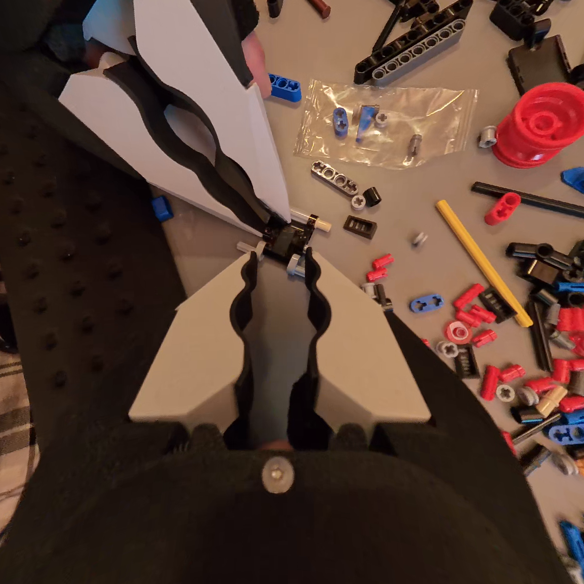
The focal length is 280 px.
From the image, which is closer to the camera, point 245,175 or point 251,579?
point 251,579

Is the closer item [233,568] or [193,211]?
[233,568]

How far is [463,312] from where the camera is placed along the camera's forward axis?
0.139 m

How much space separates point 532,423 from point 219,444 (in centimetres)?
14.4

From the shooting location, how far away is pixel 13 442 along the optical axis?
0.527 ft

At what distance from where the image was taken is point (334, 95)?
0.531 ft

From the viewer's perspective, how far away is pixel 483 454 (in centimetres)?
5.9

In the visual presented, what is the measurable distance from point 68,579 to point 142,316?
0.119 metres

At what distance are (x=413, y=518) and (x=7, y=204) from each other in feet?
0.797

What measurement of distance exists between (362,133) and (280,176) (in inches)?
2.53

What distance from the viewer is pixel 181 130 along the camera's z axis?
0.143 meters

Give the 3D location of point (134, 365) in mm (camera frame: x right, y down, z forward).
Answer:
(-42, 19, 73)

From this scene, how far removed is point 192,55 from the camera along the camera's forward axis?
9.4 cm

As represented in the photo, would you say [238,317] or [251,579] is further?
[238,317]

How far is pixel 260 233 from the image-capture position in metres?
0.152

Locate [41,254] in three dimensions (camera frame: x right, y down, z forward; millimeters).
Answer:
(-146, -23, 155)

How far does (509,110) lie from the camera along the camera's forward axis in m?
0.150

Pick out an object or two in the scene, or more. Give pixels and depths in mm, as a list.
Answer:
- grey table (330, 55): 167 mm
- yellow axle (478, 258): 141 mm
- light grey pin (296, 265): 150 mm
- red wheel hub (543, 124): 137 mm
